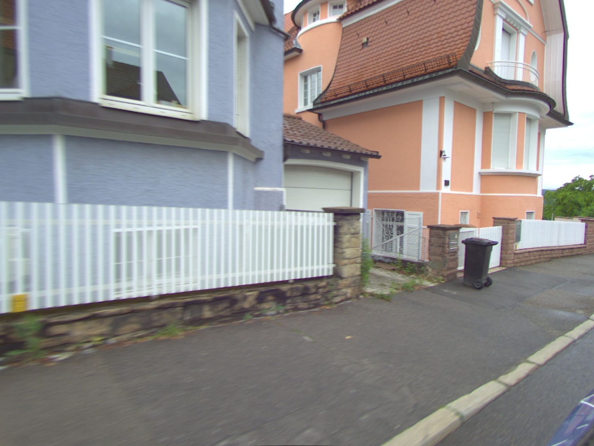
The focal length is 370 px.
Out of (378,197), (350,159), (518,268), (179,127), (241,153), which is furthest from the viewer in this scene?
(378,197)

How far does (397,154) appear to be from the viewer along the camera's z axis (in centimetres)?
1198

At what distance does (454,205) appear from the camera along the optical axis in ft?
37.3

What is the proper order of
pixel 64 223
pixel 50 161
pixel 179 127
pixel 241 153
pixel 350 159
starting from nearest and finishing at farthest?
pixel 64 223, pixel 50 161, pixel 179 127, pixel 241 153, pixel 350 159

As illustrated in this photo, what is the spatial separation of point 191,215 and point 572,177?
75.2 metres

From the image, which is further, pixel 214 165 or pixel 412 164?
pixel 412 164

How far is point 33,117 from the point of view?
3680 mm

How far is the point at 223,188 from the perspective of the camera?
5121 mm

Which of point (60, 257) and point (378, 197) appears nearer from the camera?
point (60, 257)

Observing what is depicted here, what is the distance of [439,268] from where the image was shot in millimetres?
7513

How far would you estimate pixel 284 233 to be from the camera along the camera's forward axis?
497 centimetres

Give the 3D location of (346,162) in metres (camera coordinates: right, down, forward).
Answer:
(1.14, -1.35, 8.56)

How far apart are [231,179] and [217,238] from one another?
3.97ft

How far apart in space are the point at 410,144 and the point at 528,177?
4.59 m

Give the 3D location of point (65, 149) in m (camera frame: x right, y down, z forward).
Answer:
(-2.46, -0.75, 3.91)

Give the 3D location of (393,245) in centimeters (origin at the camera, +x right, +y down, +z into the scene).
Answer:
(272, 60, 1038)

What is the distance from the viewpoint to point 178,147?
4.64 metres

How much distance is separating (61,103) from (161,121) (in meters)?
1.06

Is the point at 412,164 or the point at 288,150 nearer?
the point at 288,150

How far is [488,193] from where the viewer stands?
12.5 m

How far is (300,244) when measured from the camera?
506 centimetres

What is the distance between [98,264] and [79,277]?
1.76ft

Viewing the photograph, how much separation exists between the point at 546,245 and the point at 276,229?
1084cm
